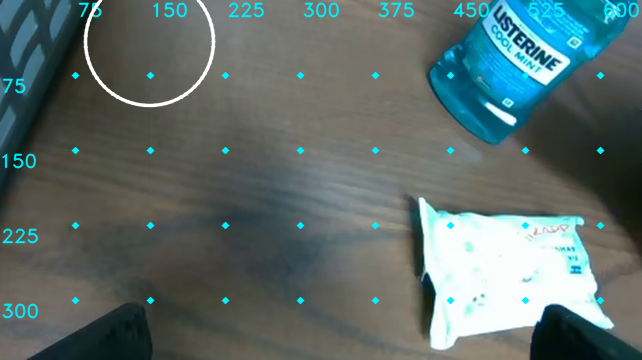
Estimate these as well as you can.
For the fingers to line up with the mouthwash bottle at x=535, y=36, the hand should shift 5 inches right.
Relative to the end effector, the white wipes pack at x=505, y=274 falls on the right.
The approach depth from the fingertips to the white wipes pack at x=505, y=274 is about 6 inches.
